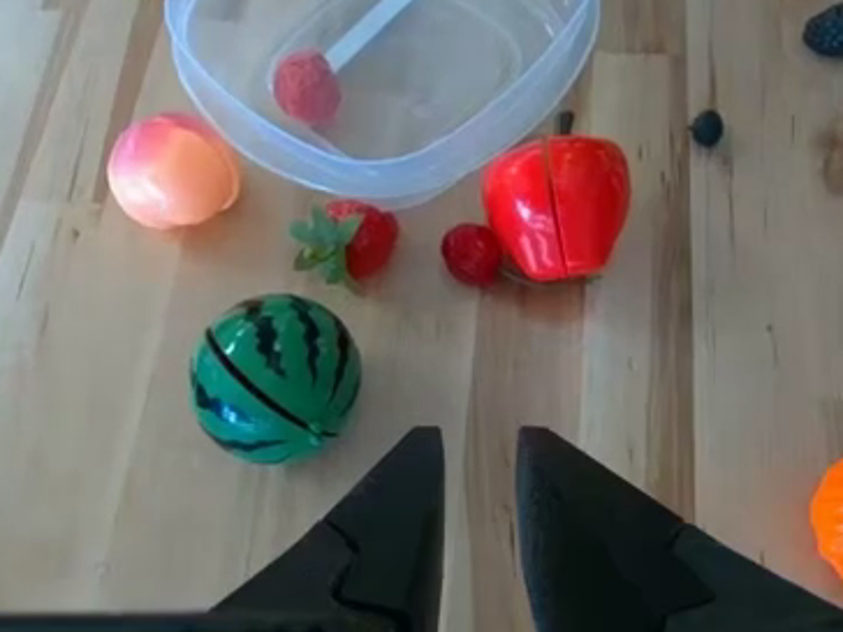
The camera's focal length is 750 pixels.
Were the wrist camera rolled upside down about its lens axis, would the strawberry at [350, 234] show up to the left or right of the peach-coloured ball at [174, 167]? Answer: left
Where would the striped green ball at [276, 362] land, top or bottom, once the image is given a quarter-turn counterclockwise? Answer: bottom
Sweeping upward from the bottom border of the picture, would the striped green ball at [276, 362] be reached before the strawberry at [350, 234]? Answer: yes
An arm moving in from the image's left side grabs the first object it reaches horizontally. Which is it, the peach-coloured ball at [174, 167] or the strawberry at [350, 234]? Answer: the peach-coloured ball
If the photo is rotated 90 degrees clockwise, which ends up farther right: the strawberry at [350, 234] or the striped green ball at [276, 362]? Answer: the strawberry
